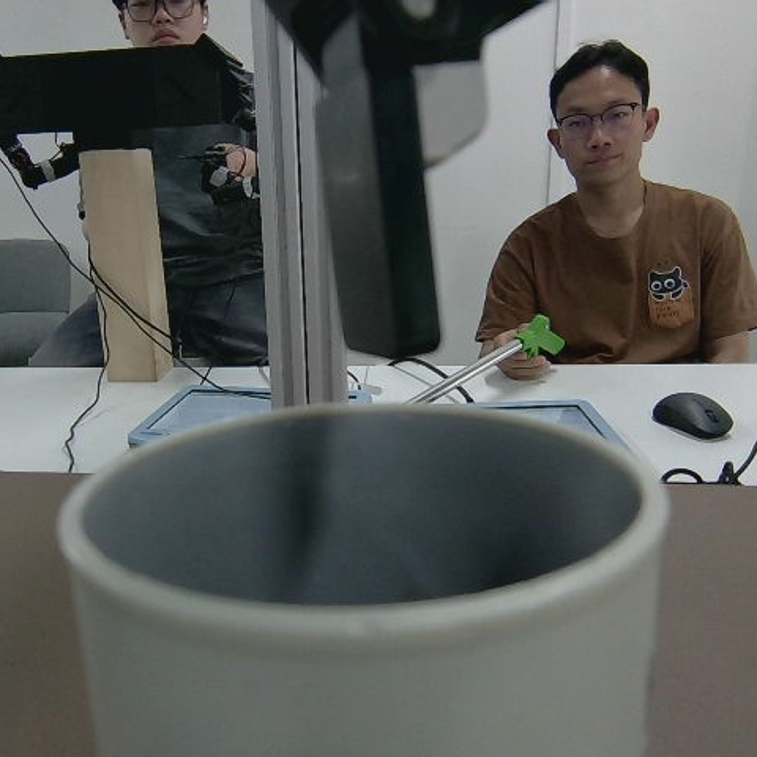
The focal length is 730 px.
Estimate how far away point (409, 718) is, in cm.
7.6
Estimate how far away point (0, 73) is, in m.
1.174
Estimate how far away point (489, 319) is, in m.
1.539
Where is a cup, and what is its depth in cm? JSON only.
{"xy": [333, 579], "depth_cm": 14.2}
